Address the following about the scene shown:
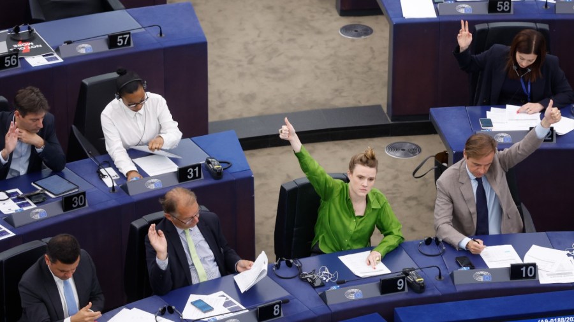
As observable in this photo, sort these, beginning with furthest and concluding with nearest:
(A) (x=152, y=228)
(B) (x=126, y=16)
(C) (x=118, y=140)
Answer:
(B) (x=126, y=16) > (C) (x=118, y=140) > (A) (x=152, y=228)

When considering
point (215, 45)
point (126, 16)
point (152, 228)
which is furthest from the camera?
point (215, 45)

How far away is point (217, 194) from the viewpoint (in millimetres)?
11539

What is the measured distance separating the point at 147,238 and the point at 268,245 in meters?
3.31

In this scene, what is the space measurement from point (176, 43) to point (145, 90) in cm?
44

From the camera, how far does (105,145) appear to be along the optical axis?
12305 millimetres

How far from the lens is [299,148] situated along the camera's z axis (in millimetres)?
10391

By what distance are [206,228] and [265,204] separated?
145 inches

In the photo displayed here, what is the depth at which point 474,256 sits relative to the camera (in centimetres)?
1048

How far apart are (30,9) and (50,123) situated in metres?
3.83

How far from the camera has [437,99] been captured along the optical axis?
50.3ft

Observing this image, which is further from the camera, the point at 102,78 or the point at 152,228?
the point at 102,78

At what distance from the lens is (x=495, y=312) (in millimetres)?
9625

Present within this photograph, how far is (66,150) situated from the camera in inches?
538

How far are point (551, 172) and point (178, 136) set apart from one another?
234 cm

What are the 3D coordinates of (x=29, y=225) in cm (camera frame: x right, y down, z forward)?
(-134, 33, 1056)

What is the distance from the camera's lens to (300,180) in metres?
10.9

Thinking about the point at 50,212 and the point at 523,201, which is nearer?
the point at 50,212

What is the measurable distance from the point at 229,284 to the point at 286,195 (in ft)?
3.23

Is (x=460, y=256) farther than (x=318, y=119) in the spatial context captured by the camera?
No

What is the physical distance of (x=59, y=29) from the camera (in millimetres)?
13945

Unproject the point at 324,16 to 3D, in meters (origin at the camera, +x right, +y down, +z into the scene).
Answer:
(0.35, -1.34, 18.92)

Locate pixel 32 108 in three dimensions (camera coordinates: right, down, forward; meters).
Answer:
(-1.35, -0.28, 10.84)
